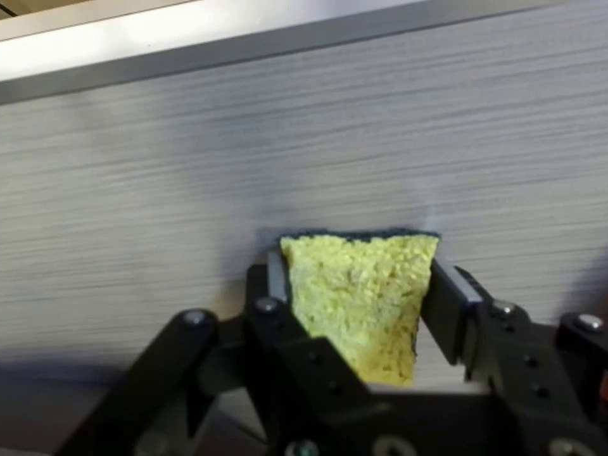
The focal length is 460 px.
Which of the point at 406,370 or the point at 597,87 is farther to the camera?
the point at 406,370

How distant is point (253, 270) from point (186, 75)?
6.5 centimetres

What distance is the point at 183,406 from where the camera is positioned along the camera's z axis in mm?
96

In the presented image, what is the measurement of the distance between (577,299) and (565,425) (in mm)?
114

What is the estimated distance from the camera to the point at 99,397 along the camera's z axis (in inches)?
7.50

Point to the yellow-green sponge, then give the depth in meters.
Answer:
[360, 297], 0.156 meters

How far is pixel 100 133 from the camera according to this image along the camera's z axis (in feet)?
0.481

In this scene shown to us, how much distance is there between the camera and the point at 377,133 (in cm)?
14.6

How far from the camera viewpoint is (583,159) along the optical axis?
0.151 m

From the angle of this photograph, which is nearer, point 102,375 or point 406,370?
point 406,370

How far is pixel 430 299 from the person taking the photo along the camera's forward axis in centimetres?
16.1

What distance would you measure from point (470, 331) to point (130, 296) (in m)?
0.128

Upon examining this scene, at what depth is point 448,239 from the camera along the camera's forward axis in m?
0.168

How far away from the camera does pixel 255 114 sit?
143 mm

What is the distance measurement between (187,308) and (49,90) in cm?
9.7

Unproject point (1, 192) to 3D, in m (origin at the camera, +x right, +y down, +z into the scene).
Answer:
(-0.109, -0.013, 0.159)

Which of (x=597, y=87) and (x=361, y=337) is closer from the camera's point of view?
(x=597, y=87)

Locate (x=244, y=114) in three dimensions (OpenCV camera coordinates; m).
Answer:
(-0.019, -0.035, 0.143)
